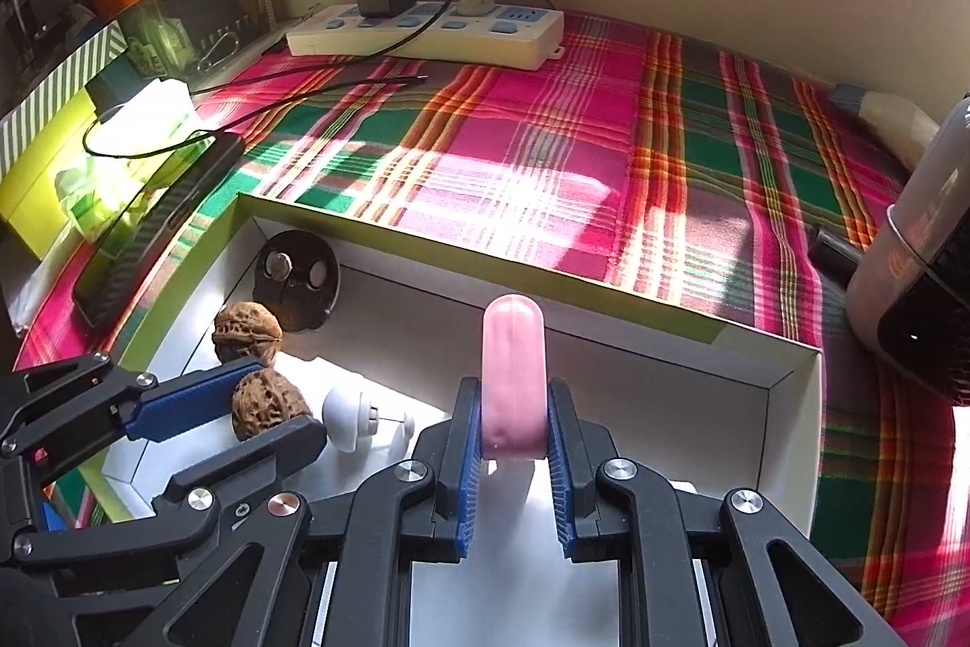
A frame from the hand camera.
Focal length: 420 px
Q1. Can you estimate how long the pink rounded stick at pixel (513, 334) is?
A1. From one end to the other, the pink rounded stick at pixel (513, 334) is roughly 46 millimeters.

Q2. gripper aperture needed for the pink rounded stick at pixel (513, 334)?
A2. To grasp the pink rounded stick at pixel (513, 334), the gripper must open about 17 millimeters.

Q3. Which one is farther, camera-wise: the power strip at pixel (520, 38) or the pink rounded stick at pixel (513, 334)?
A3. Looking at the power strip at pixel (520, 38) and the pink rounded stick at pixel (513, 334), the one further back is the power strip.

